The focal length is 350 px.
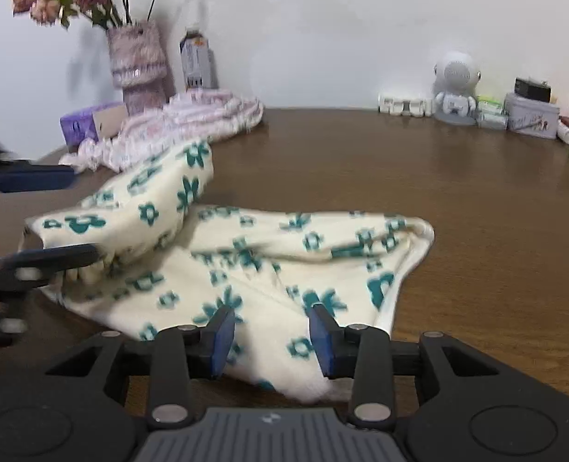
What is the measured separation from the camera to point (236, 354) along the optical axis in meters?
0.162

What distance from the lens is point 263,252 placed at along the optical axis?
236mm

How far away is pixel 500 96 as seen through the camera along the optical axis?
0.544 m

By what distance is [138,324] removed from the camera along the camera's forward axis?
0.614 ft

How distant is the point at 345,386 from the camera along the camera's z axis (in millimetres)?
142

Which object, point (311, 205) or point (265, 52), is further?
point (265, 52)

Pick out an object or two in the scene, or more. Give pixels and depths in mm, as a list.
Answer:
- brown table (482, 216): 281 mm
- purple tissue box (81, 124): 601 mm
- bottle (197, 59): 645 mm
- pink frilly garment (204, 114): 552 mm

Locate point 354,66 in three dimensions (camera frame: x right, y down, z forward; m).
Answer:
(0.141, -0.326, 0.622)

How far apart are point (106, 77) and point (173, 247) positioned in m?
0.837

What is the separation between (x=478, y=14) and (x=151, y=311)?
0.695 m

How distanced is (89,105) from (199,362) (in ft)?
3.512

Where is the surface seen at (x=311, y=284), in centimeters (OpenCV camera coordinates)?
(1.7, 3.3, 21.3)

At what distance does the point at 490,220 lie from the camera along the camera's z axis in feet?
0.902

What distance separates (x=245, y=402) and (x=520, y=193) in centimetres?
34.3

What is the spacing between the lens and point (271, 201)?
336 millimetres

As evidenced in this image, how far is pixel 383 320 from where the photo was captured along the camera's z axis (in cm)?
18.9

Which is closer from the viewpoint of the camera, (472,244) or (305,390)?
(305,390)

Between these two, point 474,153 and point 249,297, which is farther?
point 474,153
